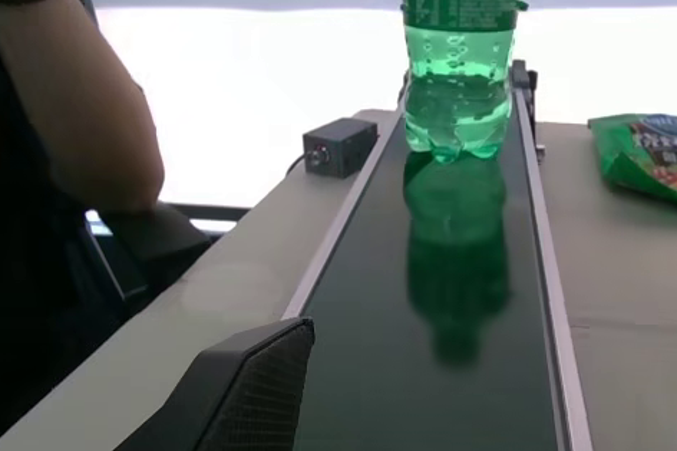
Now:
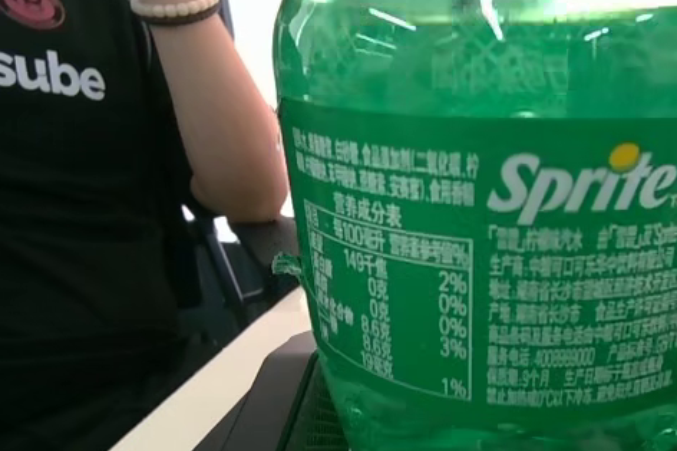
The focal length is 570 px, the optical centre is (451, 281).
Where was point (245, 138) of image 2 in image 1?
[110, 121]
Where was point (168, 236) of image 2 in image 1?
[29, 234]
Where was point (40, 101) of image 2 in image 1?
out of view
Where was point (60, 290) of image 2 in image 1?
out of view
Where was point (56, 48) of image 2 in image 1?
out of view
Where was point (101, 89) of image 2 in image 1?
out of view
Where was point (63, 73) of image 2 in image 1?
out of view
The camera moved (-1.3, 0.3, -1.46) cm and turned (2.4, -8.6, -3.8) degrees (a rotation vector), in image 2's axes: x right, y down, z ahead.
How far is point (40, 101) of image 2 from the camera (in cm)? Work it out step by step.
Match in image 1: out of view, so can't triangulate
Estimated depth ≈ 48.7 cm
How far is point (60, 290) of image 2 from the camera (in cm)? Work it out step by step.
Match in image 1: out of view, so can't triangulate
Estimated depth ≈ 49.4 cm
